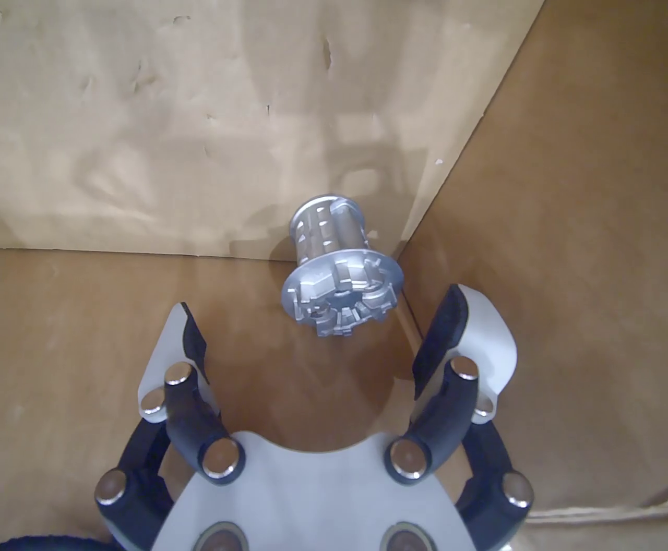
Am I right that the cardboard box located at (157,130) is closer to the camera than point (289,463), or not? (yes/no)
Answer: No
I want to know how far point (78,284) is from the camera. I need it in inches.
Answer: 5.4 in, roughly.
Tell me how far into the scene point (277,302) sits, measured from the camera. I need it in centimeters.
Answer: It's about 15.5 cm away.
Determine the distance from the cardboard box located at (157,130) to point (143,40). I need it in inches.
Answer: Straight line: 1.3 in.
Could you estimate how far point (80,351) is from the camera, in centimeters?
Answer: Its depth is about 11.7 cm.
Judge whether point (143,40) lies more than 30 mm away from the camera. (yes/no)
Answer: Yes
